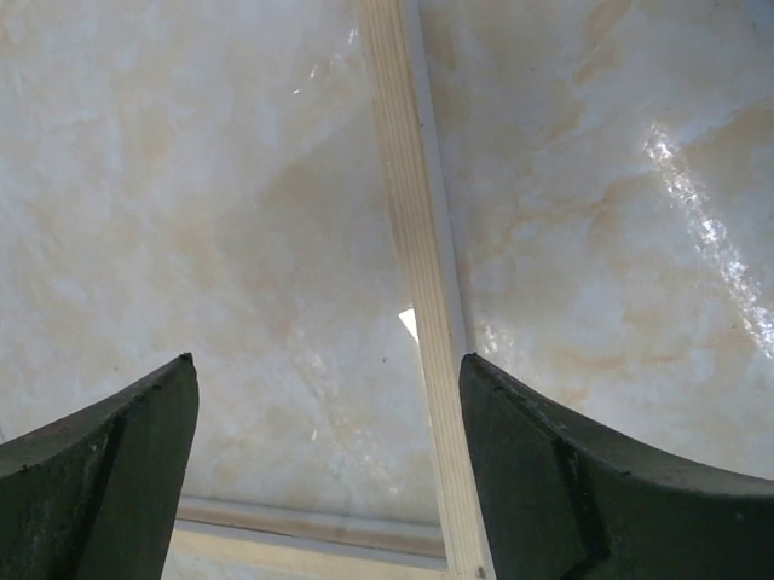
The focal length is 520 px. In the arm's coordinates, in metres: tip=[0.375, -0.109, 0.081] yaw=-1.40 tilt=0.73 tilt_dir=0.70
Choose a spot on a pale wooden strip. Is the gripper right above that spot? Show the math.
Pale wooden strip: at (408, 85)
Spot straight below the gripper: (399, 306)
Offset right in the picture: about 0.002 m
Offset up in the picture: about 0.082 m
Picture right, in the arm's axes = (cos(yaw), sin(yaw)) = (cos(-1.40), sin(-1.40)) = (0.170, -0.985)
Picture up, in the arm's axes = (-sin(yaw), cos(yaw)) = (0.985, 0.170)
Move = offset right * picture right + offset up * picture up = 0.002 * (0.170, -0.985) + 0.082 * (0.985, 0.170) = (0.081, 0.012) m
Target = tip + move = (0.375, -0.109) + (0.081, 0.012) = (0.456, -0.097) m
Length of the move = sqrt(0.081^2 + 0.012^2) = 0.082 m
Lined up (within 0.02 m)? 0.082 >= 0.02, so no
